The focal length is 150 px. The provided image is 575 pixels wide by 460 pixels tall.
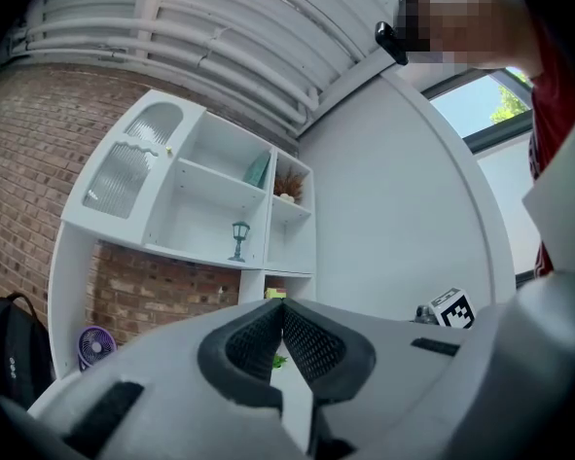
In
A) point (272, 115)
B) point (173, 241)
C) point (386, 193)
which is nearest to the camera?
point (173, 241)

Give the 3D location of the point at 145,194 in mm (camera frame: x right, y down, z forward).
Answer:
(-420, -106, 320)

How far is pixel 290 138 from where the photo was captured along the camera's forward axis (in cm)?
146.1

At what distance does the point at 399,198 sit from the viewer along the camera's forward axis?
0.642m

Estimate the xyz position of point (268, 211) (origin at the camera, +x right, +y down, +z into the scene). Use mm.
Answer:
(-83, -79, 618)

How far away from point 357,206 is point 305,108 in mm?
1135

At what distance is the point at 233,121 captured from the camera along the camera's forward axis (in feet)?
3.322

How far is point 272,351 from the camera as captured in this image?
0.086 meters

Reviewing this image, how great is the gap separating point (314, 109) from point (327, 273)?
1.293 m

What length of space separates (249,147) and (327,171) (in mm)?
632

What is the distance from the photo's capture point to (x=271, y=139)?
125.9 cm

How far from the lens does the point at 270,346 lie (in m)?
0.084

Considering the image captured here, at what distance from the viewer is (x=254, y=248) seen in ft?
1.990

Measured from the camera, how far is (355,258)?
763 millimetres

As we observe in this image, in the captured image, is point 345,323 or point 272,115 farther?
point 272,115

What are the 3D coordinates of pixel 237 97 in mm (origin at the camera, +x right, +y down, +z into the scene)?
(-399, -1099, 921)

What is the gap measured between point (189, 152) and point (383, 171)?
1056 mm

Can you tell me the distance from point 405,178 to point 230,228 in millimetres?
958

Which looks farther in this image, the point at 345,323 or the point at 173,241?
the point at 173,241

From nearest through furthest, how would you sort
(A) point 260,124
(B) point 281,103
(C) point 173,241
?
(C) point 173,241 → (B) point 281,103 → (A) point 260,124

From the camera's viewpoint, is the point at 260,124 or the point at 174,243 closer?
the point at 174,243

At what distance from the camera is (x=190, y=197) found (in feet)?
2.074

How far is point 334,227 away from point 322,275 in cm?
31.9
